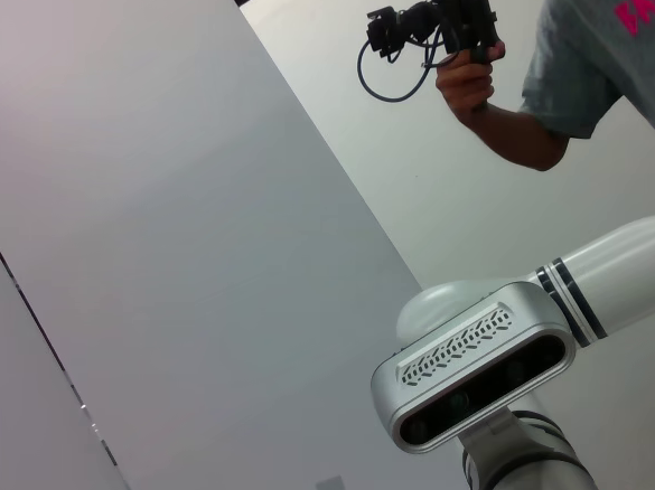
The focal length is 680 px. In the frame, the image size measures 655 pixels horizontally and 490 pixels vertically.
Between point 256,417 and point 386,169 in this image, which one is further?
point 386,169

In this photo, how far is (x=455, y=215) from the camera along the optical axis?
7.590 feet

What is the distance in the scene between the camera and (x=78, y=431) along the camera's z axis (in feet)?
2.728

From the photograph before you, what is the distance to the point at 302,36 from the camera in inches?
98.25

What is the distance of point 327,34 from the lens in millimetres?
2484

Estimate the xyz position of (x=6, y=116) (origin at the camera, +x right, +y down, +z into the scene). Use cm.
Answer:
(-41.7, -16.7, 89.8)

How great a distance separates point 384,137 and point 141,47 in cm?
157.5

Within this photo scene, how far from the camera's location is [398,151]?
7.769ft

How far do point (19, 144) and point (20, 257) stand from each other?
14.7 centimetres

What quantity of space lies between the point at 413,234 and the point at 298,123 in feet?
5.031

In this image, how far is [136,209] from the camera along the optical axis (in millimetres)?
859

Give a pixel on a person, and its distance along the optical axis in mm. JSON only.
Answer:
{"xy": [607, 46], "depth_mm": 795}

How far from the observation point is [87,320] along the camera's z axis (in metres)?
0.859

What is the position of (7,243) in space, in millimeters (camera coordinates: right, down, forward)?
(-411, -2, 886)

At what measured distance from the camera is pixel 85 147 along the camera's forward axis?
876 millimetres

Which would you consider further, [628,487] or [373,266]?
[628,487]

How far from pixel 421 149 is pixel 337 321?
1.636 meters

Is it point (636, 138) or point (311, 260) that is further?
point (636, 138)
